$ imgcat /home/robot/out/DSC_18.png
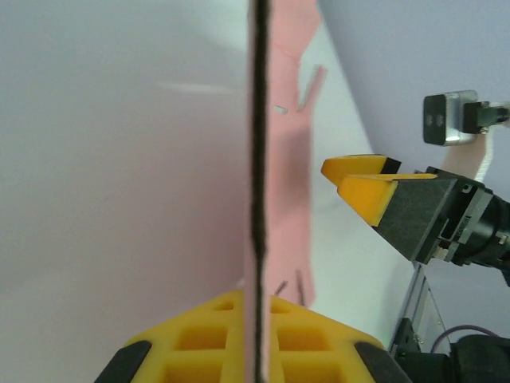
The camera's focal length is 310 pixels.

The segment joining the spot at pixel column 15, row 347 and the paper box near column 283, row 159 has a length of 0.213 meters.
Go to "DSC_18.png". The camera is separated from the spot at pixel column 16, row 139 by 0.169 meters.
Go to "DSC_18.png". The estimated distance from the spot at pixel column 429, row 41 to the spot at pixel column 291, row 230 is 0.533 meters.
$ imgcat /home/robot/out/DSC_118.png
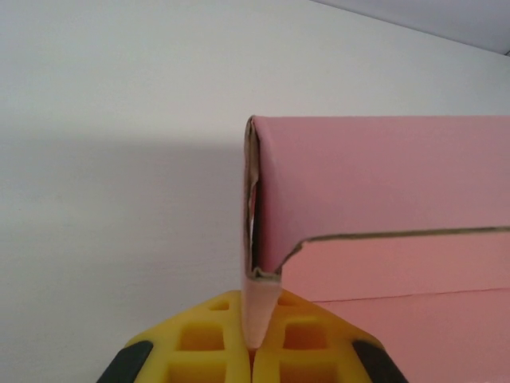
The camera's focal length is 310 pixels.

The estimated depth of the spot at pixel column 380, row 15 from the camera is 0.560 meters.
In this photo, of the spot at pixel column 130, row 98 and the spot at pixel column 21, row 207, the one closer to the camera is the spot at pixel column 21, row 207.
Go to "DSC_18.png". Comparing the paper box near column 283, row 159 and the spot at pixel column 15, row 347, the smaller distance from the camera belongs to the spot at pixel column 15, row 347.
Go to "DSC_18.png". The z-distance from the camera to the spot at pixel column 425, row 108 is 0.272 meters.
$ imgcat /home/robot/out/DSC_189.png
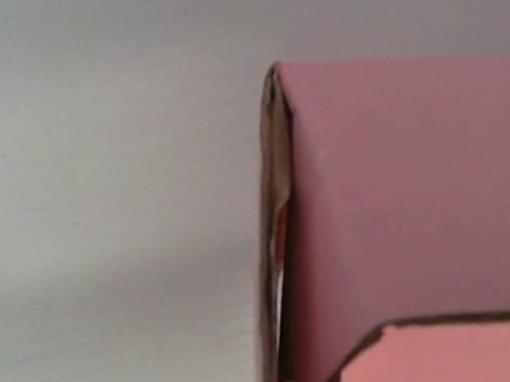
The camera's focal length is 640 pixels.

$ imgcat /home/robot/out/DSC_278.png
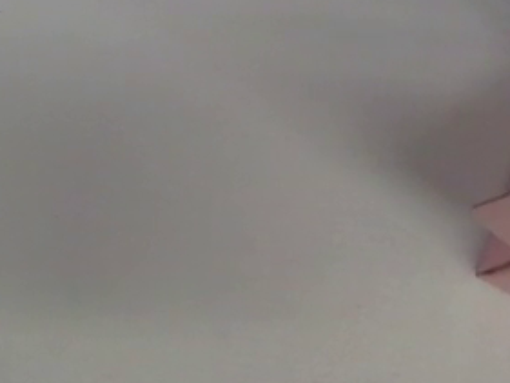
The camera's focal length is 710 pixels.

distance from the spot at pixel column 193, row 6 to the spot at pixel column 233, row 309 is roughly 0.126 meters
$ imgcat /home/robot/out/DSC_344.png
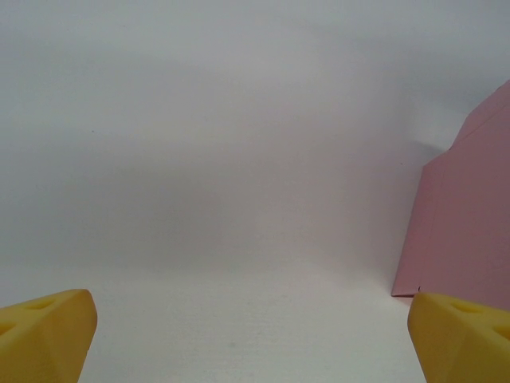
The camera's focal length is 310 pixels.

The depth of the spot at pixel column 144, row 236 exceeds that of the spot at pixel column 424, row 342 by 0.155 meters.
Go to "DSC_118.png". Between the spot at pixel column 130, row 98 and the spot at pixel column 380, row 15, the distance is 0.512 meters.
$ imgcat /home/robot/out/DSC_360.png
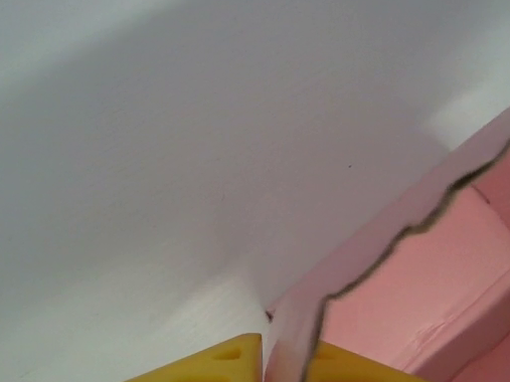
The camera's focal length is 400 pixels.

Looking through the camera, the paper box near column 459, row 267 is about 0.235 meters away.
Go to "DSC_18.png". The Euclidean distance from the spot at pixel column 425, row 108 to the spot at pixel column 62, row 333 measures 0.310 meters.
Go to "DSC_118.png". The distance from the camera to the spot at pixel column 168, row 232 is 0.206 meters.
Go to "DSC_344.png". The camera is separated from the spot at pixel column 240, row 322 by 0.241 meters.
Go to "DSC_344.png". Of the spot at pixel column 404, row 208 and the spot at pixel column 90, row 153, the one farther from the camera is the spot at pixel column 404, row 208.
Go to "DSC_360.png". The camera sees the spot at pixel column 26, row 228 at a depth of 0.208 meters.
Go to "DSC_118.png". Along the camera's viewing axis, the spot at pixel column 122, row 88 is 0.256 meters out.
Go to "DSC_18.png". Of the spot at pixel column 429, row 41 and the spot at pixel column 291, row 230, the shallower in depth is the spot at pixel column 291, row 230.
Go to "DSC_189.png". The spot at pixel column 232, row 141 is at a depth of 0.157 meters.
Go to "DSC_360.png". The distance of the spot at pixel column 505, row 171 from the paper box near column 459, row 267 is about 0.066 meters.
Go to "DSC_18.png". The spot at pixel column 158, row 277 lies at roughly 0.211 meters from the camera.
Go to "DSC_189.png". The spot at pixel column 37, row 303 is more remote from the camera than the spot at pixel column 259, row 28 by 0.032 meters.
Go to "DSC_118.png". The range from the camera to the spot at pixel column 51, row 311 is 0.162 meters.
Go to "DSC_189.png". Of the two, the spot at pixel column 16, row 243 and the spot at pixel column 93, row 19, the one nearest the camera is the spot at pixel column 93, row 19.
